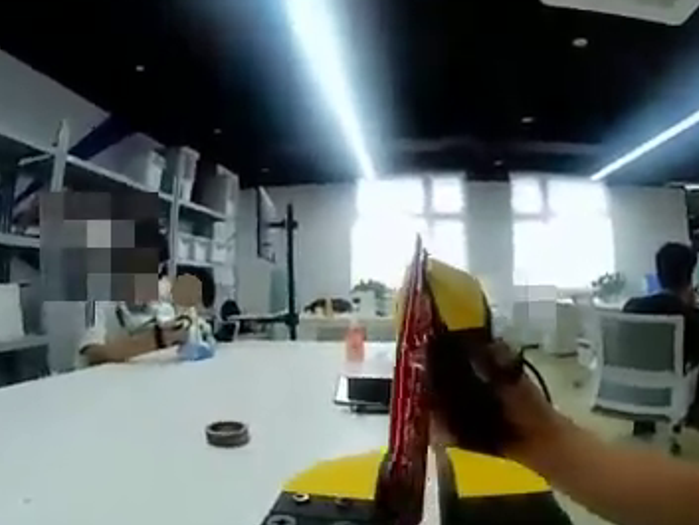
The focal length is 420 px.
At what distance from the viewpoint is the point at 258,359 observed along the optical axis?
4.920 feet

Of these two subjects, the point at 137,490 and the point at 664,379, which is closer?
the point at 137,490

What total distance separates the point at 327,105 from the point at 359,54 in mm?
903

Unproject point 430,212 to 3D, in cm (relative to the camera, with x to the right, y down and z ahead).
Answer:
(106.1, -65.5, 542.3)

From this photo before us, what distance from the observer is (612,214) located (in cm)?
490.9

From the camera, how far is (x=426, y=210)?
214.01 inches

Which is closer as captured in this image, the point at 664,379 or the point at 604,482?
the point at 604,482

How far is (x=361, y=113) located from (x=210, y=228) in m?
2.17

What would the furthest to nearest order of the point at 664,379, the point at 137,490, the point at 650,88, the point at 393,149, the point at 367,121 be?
1. the point at 393,149
2. the point at 367,121
3. the point at 650,88
4. the point at 664,379
5. the point at 137,490

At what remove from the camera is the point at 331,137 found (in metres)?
4.39

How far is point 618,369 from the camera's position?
1.81 m

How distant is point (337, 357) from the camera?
5.052 feet

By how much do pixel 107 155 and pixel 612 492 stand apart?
4.17 m

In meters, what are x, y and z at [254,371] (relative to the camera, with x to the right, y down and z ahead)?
(-0.311, 0.342, 1.283)

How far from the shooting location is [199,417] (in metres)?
0.81

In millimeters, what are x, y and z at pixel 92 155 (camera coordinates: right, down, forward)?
(-2352, -914, 3140)

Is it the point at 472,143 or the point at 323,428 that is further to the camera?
the point at 472,143

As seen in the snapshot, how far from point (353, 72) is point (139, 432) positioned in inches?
119.82

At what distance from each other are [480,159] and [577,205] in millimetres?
1562

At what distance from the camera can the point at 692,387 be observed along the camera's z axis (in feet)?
5.13

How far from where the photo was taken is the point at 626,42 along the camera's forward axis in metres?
2.15

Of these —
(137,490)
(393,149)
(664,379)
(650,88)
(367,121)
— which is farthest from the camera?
(393,149)

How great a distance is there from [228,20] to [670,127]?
4195mm
